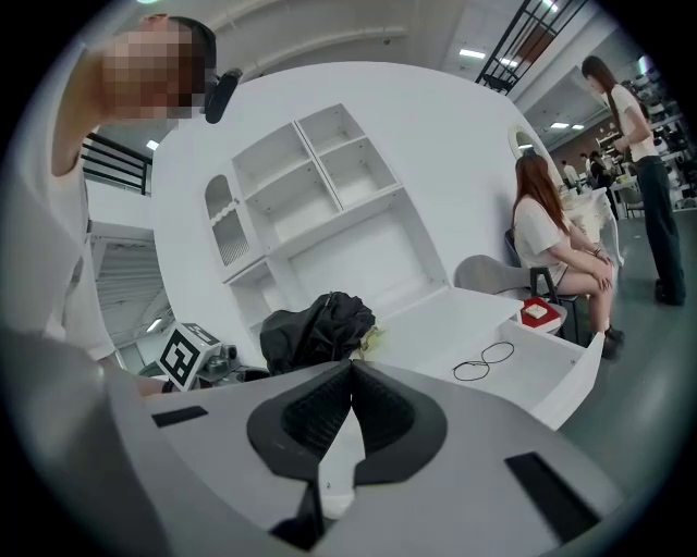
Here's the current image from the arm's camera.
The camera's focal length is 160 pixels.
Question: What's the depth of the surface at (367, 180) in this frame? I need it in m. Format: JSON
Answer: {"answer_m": 0.88}

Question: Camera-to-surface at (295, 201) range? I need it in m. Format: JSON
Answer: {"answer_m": 0.90}

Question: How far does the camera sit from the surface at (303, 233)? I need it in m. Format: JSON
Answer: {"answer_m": 0.68}

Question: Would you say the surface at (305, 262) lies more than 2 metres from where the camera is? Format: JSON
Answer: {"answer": false}

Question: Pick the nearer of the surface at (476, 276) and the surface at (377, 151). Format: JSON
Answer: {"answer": "surface at (377, 151)"}

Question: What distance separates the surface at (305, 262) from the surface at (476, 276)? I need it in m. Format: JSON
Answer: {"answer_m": 1.02}

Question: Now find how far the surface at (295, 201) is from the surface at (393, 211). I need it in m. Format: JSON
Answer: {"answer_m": 0.58}

